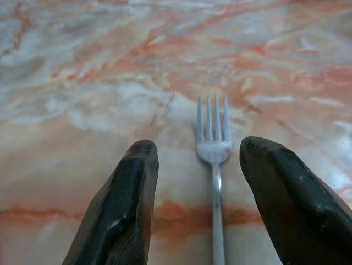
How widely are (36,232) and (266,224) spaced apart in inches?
4.58

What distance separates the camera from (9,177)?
0.150 m

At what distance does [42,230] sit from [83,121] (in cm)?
9.0

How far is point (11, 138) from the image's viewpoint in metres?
0.179

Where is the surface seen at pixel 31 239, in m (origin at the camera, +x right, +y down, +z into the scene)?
(-0.075, 0.056, 0.118)

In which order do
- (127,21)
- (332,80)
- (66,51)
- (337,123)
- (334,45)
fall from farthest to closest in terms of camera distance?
1. (127,21)
2. (66,51)
3. (334,45)
4. (332,80)
5. (337,123)

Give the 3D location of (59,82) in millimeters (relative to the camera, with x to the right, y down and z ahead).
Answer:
(-122, -51, 237)

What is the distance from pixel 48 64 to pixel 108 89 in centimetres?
11.2

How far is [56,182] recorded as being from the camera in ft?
0.468

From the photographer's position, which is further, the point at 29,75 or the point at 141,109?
the point at 29,75

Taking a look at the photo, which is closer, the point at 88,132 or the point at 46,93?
the point at 88,132

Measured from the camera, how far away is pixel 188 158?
0.146 meters

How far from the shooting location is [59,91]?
0.735ft

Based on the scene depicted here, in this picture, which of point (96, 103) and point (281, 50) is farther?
point (281, 50)

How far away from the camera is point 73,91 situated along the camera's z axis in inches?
8.70

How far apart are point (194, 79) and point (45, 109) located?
140 mm

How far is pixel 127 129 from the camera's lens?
0.569 feet

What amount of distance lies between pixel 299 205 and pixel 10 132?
21.2cm

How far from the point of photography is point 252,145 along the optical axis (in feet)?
0.319

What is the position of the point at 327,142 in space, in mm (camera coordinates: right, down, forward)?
(100, 8, 146)

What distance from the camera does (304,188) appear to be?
62mm

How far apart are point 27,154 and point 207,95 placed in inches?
5.83

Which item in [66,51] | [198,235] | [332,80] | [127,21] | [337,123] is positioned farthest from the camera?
[127,21]
